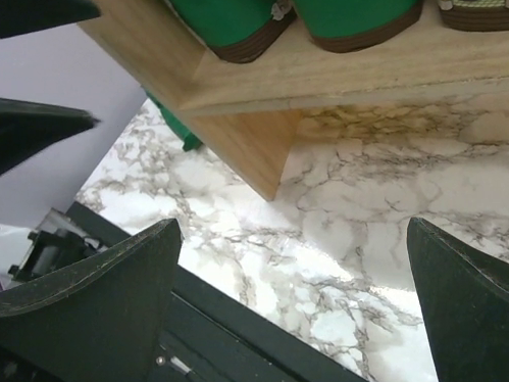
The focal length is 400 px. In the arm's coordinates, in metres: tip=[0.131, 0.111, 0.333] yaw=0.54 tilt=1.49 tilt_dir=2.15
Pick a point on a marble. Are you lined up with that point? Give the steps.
Marble: pixel (312, 258)
Spot straight below the gripper: (438, 367)
Gap right in the image: about -0.132 m
Gap up in the image: about 0.138 m
Image right, in the arm's axes = (cos(yaw), sin(yaw)) = (cos(0.54), sin(0.54)) = (0.858, 0.514)
Image up, in the arm's axes = (-sin(yaw), cos(yaw)) = (-0.514, 0.858)
Move = gap right * image right + gap up * image up = -0.132 * (0.858, 0.514) + 0.138 * (-0.514, 0.858) = (-0.184, 0.051) m
New position = tip + move = (0.131, 0.111) + (-0.184, 0.051) = (-0.053, 0.162) m
Distance to move = sqrt((-0.184)^2 + 0.051^2) = 0.191 m
Lined up (within 0.02 m)? 0.191 >= 0.02, so no
